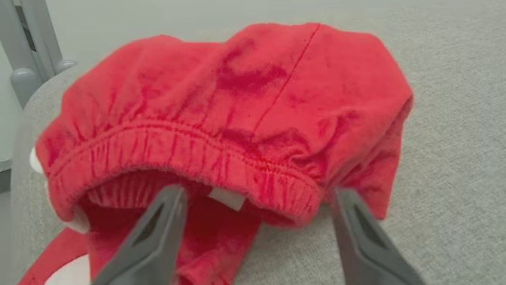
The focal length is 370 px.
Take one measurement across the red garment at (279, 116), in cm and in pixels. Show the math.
Real size ≈ 16.4 cm
Edges: (89, 226), (388, 53)
Size in pixels = √((388 - 89)² + (226 - 53)²) = 345 px
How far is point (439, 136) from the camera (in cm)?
24.2
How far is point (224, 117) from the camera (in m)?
0.140
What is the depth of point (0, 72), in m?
0.582
